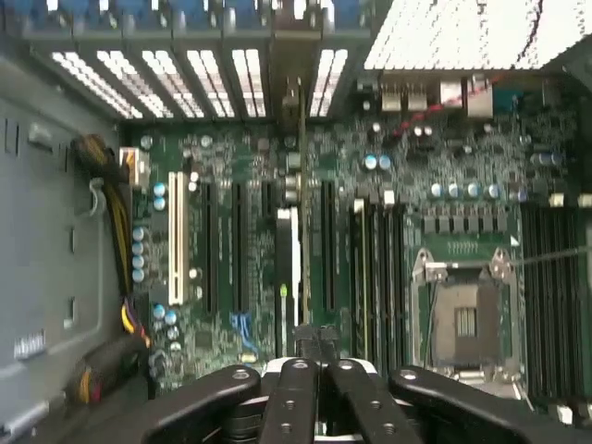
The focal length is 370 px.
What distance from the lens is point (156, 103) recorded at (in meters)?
0.22

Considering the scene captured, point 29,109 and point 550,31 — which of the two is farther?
point 550,31

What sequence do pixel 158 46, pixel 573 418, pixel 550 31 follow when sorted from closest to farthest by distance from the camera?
pixel 158 46
pixel 550 31
pixel 573 418

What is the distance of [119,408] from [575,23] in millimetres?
304

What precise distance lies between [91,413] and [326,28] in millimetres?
200

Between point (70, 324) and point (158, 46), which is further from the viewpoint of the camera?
point (70, 324)

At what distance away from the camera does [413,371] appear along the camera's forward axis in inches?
4.11

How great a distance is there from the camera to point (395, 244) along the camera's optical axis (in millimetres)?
253

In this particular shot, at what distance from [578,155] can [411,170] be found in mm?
125

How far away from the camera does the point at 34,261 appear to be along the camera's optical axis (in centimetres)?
16.4

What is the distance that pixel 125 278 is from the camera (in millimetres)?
241

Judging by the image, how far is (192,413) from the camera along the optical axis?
8.5 centimetres

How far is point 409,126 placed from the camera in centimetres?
25.7

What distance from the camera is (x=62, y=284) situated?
0.18 metres

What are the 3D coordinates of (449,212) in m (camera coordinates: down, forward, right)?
(-0.010, 0.258, 0.109)

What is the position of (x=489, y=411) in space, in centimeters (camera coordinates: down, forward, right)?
(4.3, 8.4, 4.6)

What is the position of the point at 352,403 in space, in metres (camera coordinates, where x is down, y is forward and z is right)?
(0.043, 0.087, 0.014)

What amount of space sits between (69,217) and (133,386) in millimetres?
101

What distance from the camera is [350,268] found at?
253 mm

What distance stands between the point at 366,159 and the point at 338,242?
6.1 centimetres

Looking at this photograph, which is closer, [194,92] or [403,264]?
[194,92]

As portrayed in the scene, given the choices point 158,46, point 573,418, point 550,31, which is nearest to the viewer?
point 158,46

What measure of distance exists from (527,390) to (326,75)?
0.25m
